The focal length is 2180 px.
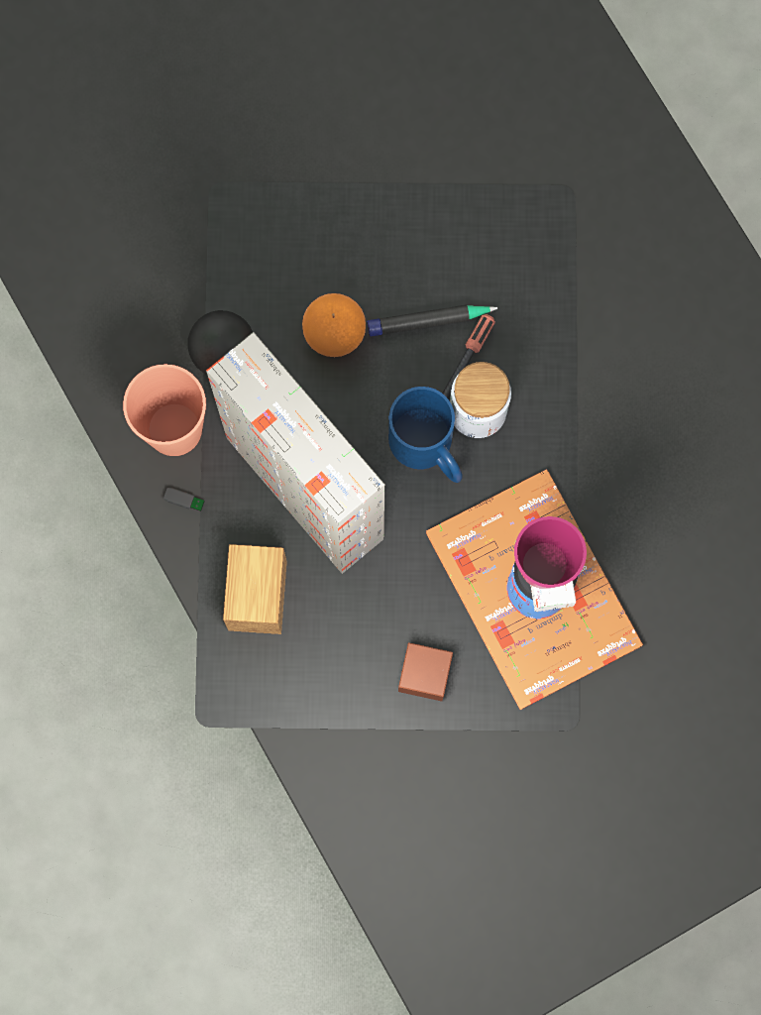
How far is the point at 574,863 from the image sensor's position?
229.5cm

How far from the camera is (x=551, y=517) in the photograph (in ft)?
6.96

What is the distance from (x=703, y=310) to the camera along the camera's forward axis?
241.1 centimetres

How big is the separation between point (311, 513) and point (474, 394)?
0.23 metres

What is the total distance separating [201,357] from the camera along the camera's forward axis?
7.667ft

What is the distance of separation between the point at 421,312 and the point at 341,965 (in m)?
1.18

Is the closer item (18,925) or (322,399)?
(322,399)

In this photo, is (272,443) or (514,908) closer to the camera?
(272,443)

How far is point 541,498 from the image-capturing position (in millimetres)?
2357

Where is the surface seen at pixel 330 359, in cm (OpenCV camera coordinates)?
(-5.5, -16.3, 239.8)

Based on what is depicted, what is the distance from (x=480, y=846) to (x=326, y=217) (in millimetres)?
711

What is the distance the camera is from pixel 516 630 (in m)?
2.33

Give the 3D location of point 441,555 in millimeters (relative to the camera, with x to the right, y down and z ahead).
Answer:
(65, 52, 2345)

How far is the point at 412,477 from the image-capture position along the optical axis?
237.3 cm

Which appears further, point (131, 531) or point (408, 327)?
point (131, 531)

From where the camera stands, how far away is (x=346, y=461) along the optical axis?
2.07 meters

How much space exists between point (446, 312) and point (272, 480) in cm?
28.4
